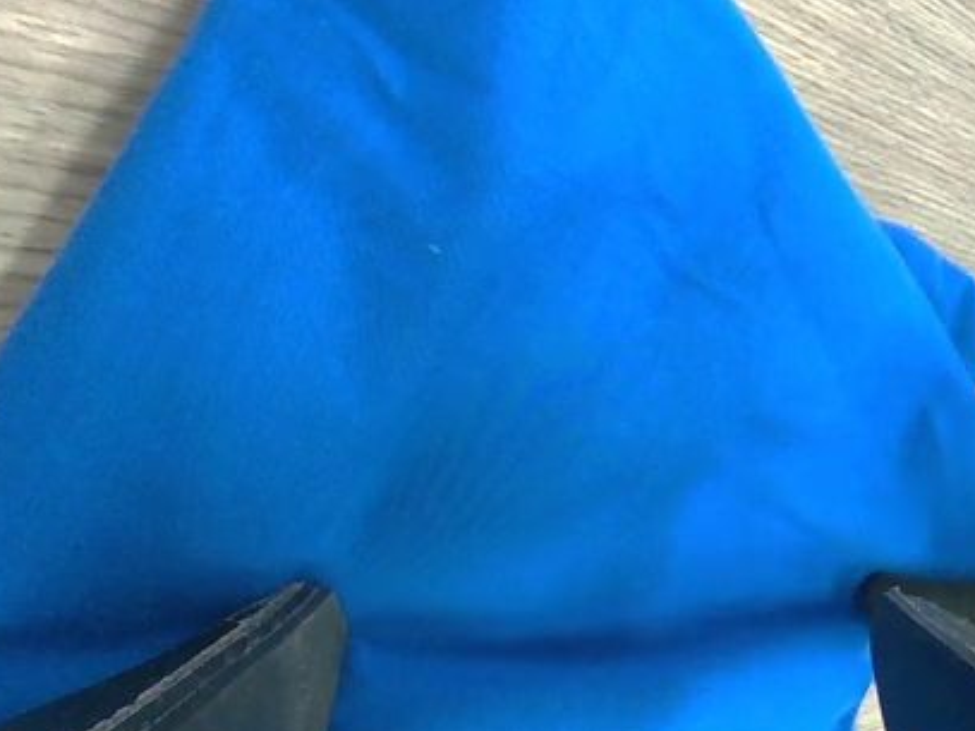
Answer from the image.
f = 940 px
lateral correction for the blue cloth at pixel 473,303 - 2 cm left
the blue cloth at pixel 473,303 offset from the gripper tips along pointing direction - 4 cm
